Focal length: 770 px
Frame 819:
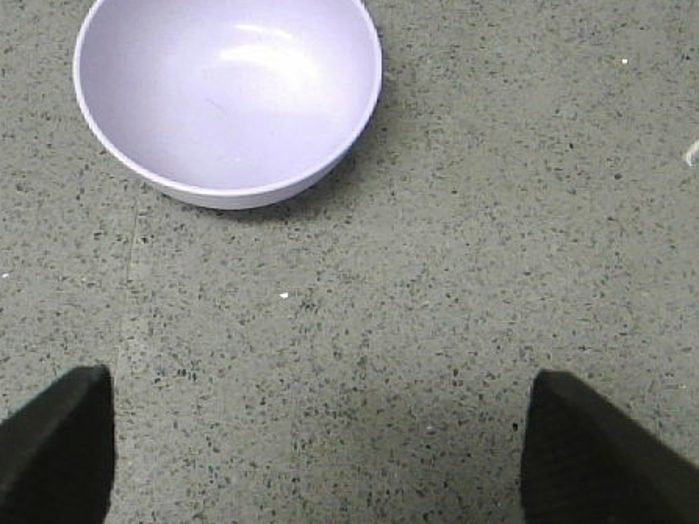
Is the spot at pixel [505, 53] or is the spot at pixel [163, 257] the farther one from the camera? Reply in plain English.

the spot at pixel [505, 53]

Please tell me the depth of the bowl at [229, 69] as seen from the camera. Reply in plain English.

Around 38.5 cm.

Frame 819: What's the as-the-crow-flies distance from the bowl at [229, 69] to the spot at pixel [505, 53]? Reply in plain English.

About 14.9 cm, straight-line.

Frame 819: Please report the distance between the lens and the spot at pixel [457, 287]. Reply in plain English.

36.5 cm or so.

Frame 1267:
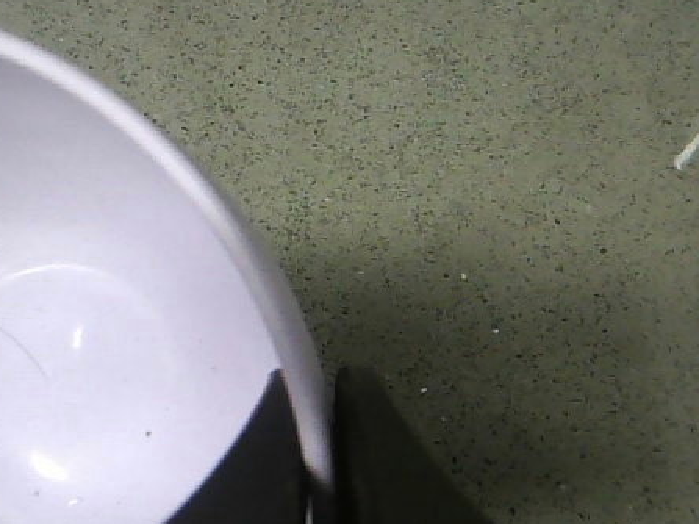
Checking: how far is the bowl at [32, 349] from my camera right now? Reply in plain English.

About 16.4 cm from the camera.

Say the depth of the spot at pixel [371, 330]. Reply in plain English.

The camera is 38.7 cm from the spot at pixel [371, 330].

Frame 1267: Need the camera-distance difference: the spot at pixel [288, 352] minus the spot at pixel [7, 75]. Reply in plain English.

-2.2 cm, approximately.

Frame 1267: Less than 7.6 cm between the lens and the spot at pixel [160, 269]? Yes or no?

No.

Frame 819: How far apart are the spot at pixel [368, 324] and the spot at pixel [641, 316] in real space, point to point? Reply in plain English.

Straight line: 12.7 cm.

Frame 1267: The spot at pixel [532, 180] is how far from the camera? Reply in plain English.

Close to 41.7 cm.

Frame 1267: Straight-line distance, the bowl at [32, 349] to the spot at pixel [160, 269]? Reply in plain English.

They're about 3.7 cm apart.

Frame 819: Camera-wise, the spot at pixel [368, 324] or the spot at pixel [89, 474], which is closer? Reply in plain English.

That would be the spot at pixel [89, 474].

